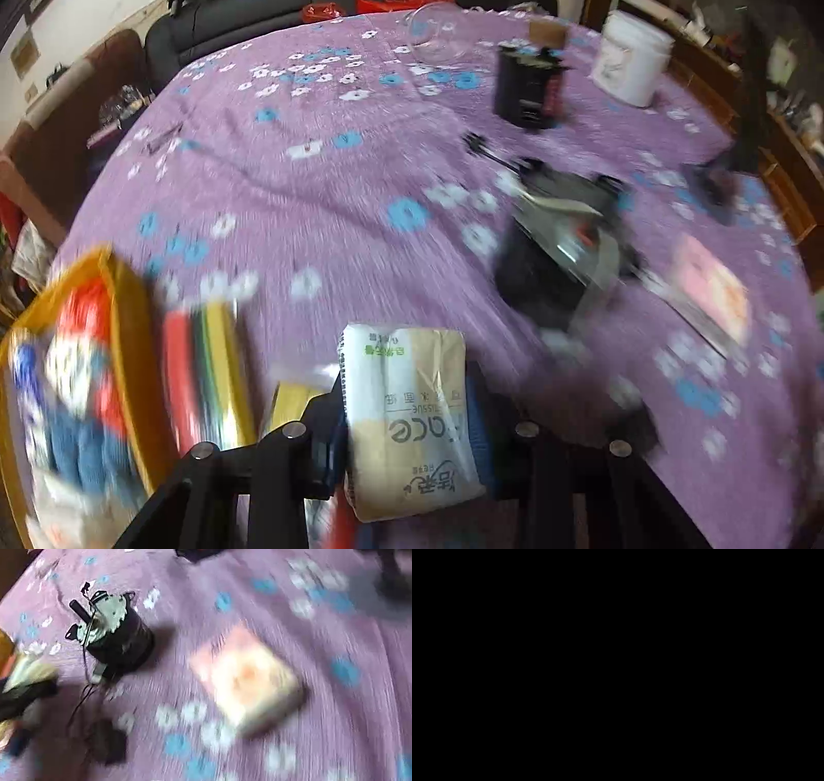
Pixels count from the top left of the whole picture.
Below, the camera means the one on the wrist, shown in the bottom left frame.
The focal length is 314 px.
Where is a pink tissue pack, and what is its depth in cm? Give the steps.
Pixel: (250, 680)
Endpoints: (214, 701), (278, 657)
Span in the image = √((278 - 214)² + (701 - 657)²) = 78 px
Physical span ≈ 5.4 cm
Depth = focal length · physical span / span in the image = 314 · 5.4 / 78 = 21.7 cm
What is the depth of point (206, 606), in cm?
29.6
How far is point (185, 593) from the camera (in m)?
0.314
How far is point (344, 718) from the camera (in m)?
0.207
